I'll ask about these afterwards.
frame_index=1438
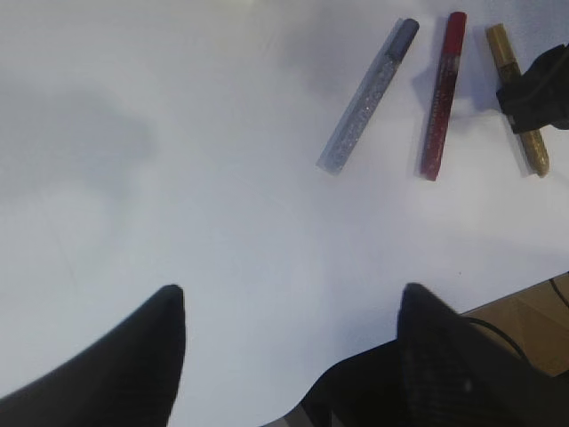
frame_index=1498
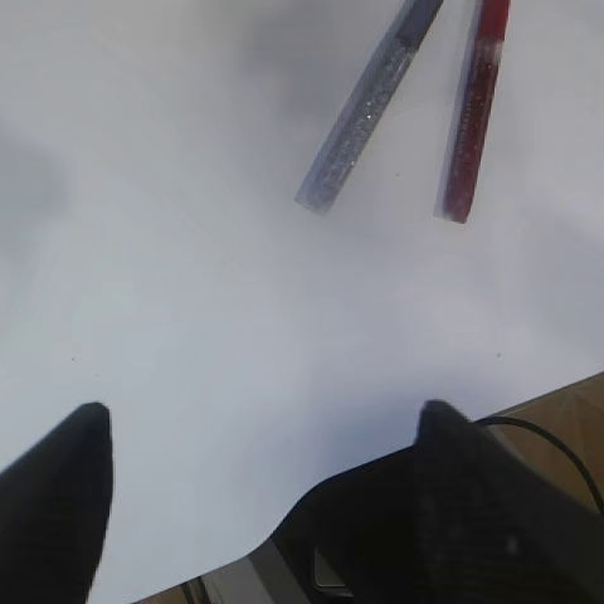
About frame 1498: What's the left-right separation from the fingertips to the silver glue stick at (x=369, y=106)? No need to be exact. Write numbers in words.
right: six centimetres
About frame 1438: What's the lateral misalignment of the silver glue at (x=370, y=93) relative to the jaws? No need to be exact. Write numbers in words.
right: six centimetres
